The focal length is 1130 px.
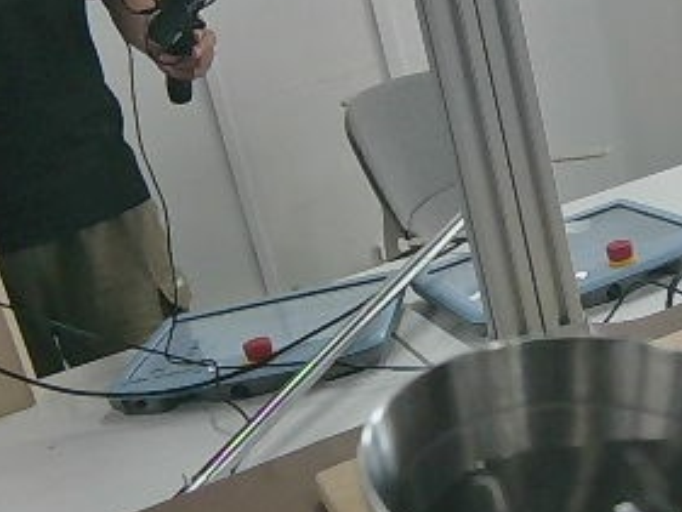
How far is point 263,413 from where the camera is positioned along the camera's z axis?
99.9cm

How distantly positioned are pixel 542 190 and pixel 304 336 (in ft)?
1.59

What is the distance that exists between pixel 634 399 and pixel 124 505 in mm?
835

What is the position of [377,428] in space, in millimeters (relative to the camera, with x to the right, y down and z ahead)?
(6, 30, 197)

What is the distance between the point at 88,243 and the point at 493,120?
107.0 centimetres

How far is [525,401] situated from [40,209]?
151.4 cm

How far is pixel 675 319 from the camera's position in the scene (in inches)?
30.49

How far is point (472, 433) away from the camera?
0.691 feet

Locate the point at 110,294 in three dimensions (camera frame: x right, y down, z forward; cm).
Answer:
(-33.0, 5.5, 169.9)

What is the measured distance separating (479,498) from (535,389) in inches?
0.93

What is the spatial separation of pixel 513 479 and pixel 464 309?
3.099 feet

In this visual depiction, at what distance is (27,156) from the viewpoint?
5.390ft

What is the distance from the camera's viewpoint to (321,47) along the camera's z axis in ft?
8.57

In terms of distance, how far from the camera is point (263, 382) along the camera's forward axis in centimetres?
112.6

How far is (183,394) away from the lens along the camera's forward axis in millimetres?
1156

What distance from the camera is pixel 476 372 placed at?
0.701ft

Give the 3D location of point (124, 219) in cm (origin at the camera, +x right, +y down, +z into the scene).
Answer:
(-31.1, -5.4, 170.1)

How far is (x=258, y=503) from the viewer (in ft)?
2.28
